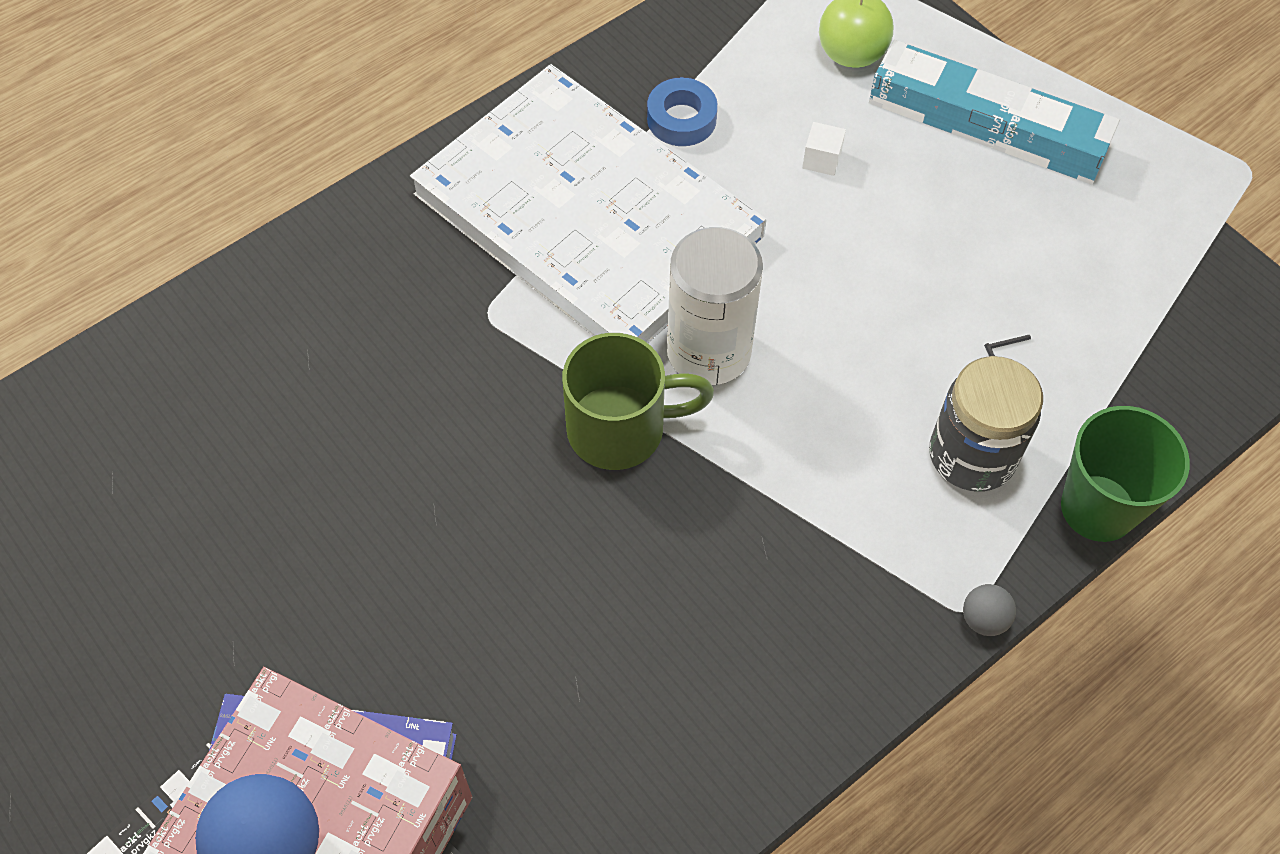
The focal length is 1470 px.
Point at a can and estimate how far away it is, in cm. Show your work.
Pixel: (713, 303)
Edges: (669, 304), (757, 308)
Apparent size = sqrt((757 - 669)**2 + (308 - 304)**2) = 88 px
Actual size ~ 6.3 cm
Depth = focal length * actual size / apparent size = 1470 * 6.3 / 88 = 105.2 cm
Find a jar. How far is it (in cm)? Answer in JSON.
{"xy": [986, 423], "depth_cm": 100.9}
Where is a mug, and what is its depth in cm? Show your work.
Pixel: (617, 390)
Edges: (578, 345), (661, 438)
Apparent size = sqrt((661 - 578)**2 + (438 - 345)**2) = 125 px
Actual size ~ 9.2 cm
Depth = focal length * actual size / apparent size = 1470 * 9.2 / 125 = 108.2 cm
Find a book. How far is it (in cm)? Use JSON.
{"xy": [578, 203], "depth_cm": 118.5}
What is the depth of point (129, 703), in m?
1.008
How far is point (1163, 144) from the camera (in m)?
1.249
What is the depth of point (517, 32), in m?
2.467
